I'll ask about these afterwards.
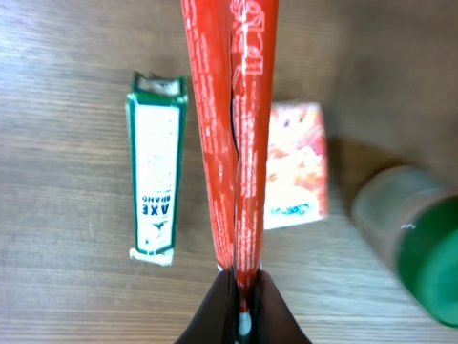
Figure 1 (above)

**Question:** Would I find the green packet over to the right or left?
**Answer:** Left

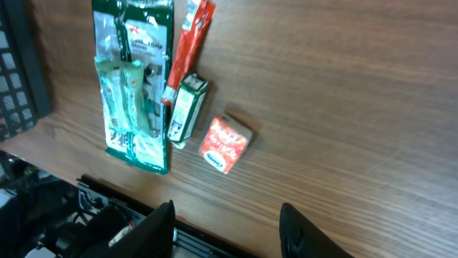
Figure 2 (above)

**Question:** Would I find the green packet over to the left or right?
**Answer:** Left

